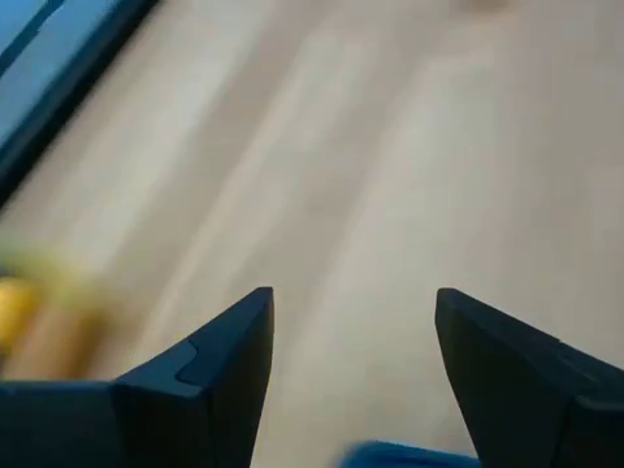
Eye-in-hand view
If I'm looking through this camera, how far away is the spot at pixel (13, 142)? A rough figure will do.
About 308 mm
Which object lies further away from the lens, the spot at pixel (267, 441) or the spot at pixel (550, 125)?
The spot at pixel (550, 125)
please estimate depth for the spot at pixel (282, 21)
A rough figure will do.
About 354 mm
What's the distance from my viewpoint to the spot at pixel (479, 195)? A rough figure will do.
About 284 mm
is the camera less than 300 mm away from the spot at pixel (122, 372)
Yes
